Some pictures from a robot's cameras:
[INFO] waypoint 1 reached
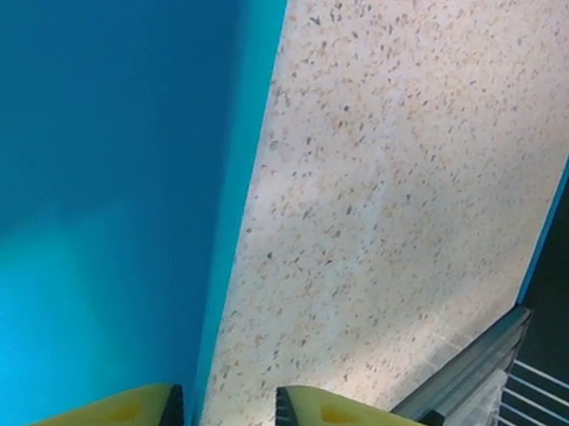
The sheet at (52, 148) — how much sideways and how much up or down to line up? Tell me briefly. Adjust 3.7 centimeters left and 3.1 centimeters up.
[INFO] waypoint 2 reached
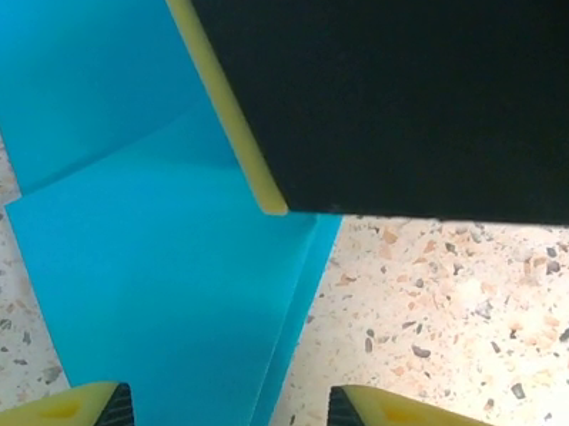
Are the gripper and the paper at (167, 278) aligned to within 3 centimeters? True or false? true
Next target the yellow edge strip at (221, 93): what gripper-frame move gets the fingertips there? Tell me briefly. Estimate: 0.1 centimeters left, 5.5 centimeters up and 0.3 centimeters back.
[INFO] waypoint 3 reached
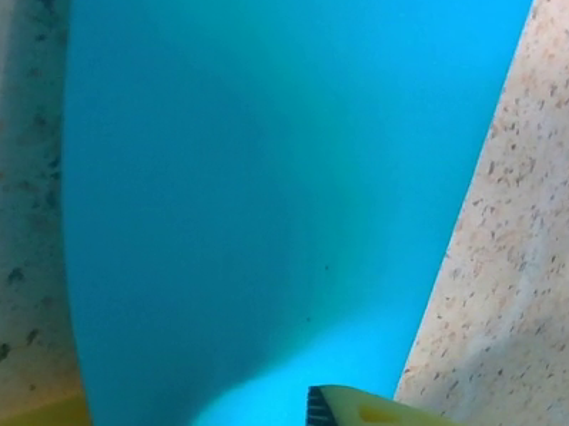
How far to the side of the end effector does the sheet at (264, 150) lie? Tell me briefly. Should be 0.6 centimeters right.
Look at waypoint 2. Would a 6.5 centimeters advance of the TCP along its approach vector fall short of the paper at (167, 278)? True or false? false
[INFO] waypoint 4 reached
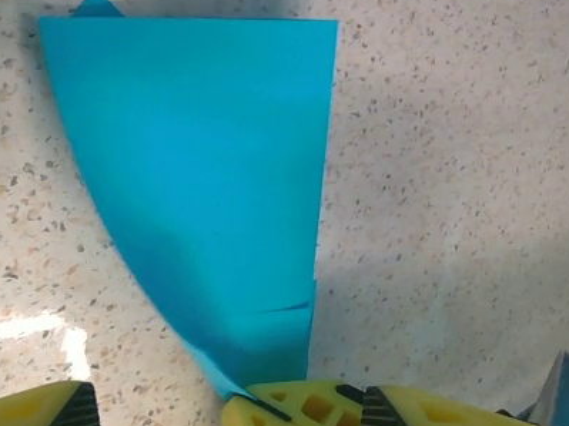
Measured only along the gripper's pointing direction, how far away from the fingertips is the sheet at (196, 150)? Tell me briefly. Roughly 9.6 centimeters ahead of the tips.
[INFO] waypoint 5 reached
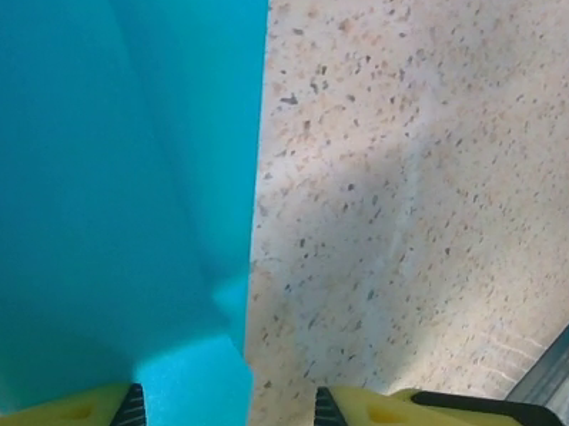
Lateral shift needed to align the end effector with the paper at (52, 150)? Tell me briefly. 2.5 centimeters left, more or less.
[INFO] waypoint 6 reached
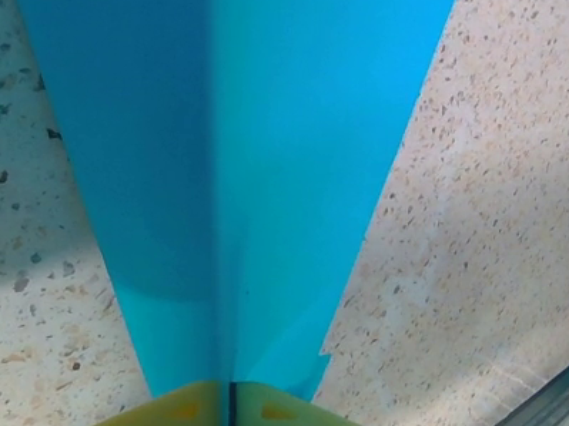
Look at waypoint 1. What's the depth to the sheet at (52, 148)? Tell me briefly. 11.4 centimeters, roughly.
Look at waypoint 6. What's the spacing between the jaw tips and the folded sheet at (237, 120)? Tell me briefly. 6.5 centimeters, roughly.
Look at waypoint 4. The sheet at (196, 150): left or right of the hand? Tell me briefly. That's left.
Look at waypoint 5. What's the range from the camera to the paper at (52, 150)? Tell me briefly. Looks like 7.7 centimeters.
